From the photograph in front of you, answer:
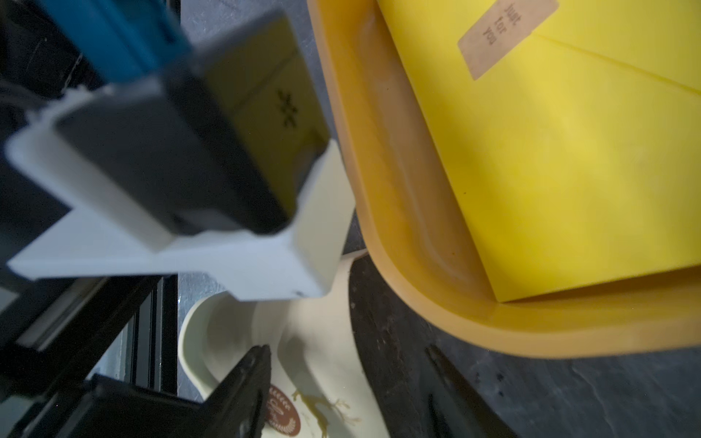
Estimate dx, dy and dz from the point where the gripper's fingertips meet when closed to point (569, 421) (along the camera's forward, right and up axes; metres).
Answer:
(0.009, 0.096, -0.030)

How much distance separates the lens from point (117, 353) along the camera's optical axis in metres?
0.25

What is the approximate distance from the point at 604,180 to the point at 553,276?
0.04m

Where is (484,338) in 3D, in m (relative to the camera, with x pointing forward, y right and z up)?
(0.071, 0.041, -0.032)

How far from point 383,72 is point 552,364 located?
189 mm

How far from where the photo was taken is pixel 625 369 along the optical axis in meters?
0.10

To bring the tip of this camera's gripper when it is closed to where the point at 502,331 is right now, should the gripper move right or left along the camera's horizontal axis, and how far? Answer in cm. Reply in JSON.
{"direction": "right", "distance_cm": 4.4}

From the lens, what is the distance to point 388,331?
0.14 metres

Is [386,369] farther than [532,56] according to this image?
Yes

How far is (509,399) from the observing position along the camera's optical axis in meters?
0.12

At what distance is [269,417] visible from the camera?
4.51 inches

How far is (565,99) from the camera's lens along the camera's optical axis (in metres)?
0.10

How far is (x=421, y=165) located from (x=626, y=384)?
0.13m

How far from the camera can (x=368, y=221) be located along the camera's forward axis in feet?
0.30

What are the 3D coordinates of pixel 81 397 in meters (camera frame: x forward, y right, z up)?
(0.070, -0.075, -0.048)

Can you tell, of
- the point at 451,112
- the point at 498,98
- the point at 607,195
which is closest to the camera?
the point at 607,195

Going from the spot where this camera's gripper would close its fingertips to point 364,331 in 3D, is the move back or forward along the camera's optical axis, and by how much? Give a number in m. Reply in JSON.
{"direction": "forward", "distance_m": 0.055}

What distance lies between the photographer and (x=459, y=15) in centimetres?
13.2

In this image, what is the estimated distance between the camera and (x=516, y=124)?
109 mm

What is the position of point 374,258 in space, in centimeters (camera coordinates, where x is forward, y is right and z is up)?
(8.9, 1.1, -1.4)

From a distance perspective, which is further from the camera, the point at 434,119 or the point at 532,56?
the point at 434,119

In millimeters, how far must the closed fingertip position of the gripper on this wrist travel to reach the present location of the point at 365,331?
59

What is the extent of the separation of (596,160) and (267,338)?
0.17 metres

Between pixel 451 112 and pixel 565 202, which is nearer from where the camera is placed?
pixel 565 202

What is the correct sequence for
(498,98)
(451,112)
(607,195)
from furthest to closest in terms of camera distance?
1. (451,112)
2. (498,98)
3. (607,195)

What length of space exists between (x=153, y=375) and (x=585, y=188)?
330 mm
